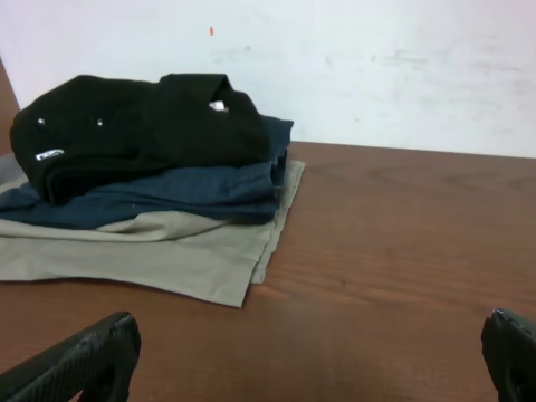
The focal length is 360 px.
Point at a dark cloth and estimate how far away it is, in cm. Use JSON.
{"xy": [107, 132], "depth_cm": 34.5}
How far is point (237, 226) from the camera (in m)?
0.384
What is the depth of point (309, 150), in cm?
58.1
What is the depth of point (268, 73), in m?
0.555
